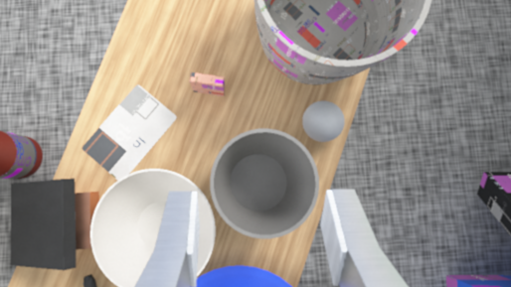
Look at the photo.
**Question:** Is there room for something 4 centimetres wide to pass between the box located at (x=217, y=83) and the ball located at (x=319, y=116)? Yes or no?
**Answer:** Yes.

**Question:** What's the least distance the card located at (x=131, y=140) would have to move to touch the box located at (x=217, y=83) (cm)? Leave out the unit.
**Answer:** 3

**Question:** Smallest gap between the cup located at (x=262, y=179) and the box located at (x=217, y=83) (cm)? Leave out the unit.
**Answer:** 5

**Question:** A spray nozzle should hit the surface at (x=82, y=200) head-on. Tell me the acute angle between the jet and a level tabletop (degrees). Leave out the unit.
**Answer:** 90

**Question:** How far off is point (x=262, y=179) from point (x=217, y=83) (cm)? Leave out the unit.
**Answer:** 11

